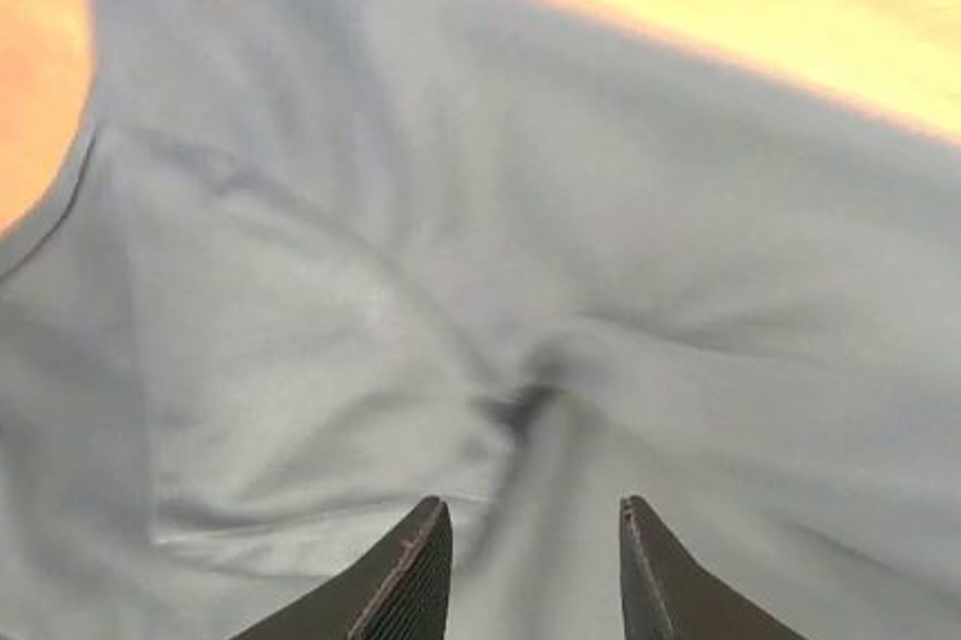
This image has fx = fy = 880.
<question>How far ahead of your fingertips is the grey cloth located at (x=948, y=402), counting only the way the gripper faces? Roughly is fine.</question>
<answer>Around 5 centimeters.</answer>
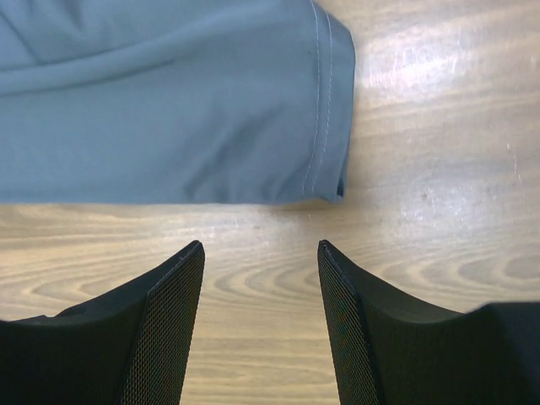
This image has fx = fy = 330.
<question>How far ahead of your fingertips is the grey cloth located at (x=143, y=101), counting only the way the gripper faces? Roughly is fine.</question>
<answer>Around 9 centimeters.</answer>
